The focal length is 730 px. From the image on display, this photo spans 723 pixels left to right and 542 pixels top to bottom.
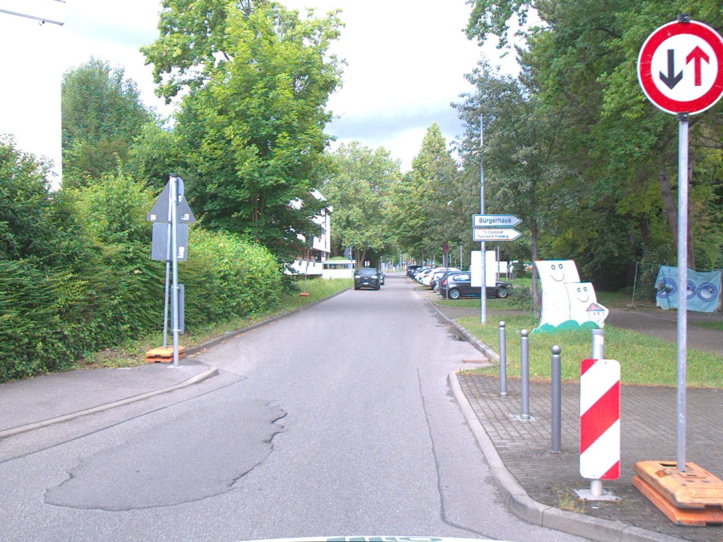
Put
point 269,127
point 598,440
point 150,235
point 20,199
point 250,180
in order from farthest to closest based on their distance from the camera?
1. point 269,127
2. point 250,180
3. point 150,235
4. point 20,199
5. point 598,440

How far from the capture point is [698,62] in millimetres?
4735

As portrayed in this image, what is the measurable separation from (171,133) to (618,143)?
60.8 feet

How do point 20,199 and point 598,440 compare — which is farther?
point 20,199

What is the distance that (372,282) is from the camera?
59548 millimetres

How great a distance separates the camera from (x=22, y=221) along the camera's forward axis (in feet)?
32.5

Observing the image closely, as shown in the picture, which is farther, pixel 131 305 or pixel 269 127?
pixel 269 127

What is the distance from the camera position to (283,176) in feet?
89.5

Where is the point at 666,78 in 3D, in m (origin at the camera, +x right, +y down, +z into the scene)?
(1.98, -1.19, 4.76)

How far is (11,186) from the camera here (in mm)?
9849

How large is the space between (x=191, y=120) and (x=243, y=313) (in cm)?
1140

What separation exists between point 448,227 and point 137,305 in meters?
22.4

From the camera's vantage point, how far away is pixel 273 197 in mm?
27505

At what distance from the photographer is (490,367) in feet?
38.1

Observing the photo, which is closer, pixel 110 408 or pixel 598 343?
pixel 110 408

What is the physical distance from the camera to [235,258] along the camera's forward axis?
1983cm

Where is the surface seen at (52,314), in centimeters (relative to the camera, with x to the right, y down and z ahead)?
(-444, 59, 1037)

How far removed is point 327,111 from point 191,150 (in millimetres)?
8146

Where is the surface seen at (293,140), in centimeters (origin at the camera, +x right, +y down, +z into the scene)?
(-277, -503, 2943)

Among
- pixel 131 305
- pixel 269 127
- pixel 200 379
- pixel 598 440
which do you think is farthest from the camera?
pixel 269 127

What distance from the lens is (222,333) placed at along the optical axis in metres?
16.7

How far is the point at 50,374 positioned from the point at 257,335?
8143 mm

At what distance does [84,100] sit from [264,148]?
31.6ft
